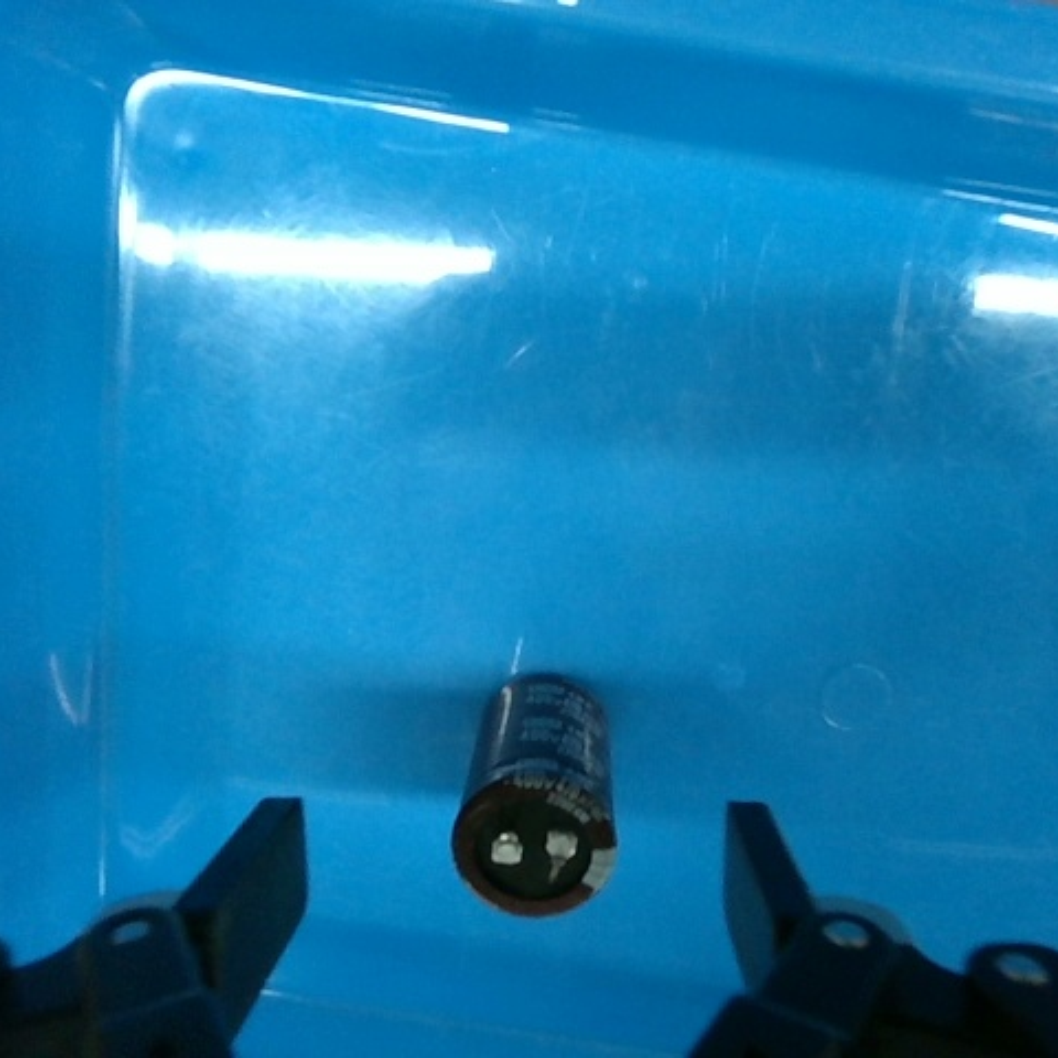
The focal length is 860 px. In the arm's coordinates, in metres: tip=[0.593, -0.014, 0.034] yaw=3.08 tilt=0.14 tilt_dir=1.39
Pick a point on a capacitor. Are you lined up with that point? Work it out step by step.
Capacitor: at (541, 790)
Where the gripper would land: (513, 861)
Offset right in the picture ~ 0.006 m
Offset up in the picture ~ 0.018 m
Picture right, in the arm's axes = (cos(yaw), sin(yaw)) = (cos(3.08), sin(3.08)) = (-0.998, 0.062)
Picture up, in the arm's axes = (-sin(yaw), cos(yaw)) = (-0.062, -0.998)
Move = offset right * picture right + offset up * picture up = 0.006 * (-0.998, 0.062) + 0.018 * (-0.062, -0.998) = (-0.007, -0.018) m
Goal = tip + move = (0.593, -0.014) + (-0.007, -0.018) = (0.586, -0.032) m
Length of the move = sqrt((-0.007)**2 + (-0.018)**2) = 0.019 m
Lined up (within 0.02 m)? 0.019 < 0.02, so yes
